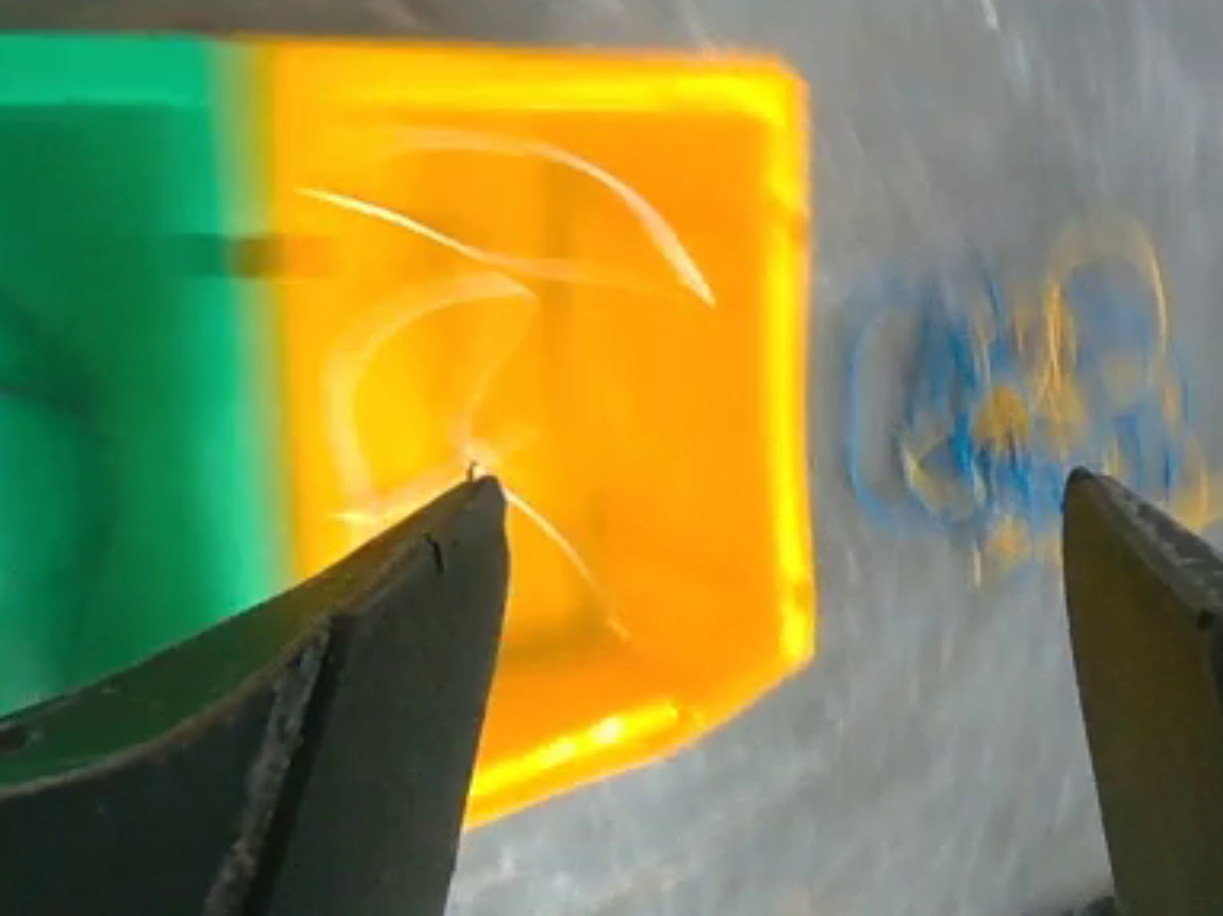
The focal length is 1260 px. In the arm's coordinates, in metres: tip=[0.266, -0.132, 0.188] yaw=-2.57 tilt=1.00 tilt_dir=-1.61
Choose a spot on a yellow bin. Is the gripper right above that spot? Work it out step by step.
Yellow bin: at (541, 279)
Where the gripper would land: (263, 365)
Error right in the picture ≈ 0.068 m
Error up in the picture ≈ 0.017 m
Picture right, in the arm's axes = (cos(yaw), sin(yaw)) = (cos(-2.57), sin(-2.57)) = (-0.841, -0.541)
Picture up, in the arm's axes = (-sin(yaw), cos(yaw)) = (0.541, -0.841)
Move = error right × picture right + error up × picture up = 0.068 × (-0.841, -0.541) + 0.017 × (0.541, -0.841) = (-0.048, -0.051) m
Goal = tip + move = (0.266, -0.132) + (-0.048, -0.051) = (0.218, -0.183) m
Length of the move = √((-0.048)² + (-0.051)²) = 0.070 m
Lined up (within 0.02 m)? 0.070 ≥ 0.02, so no
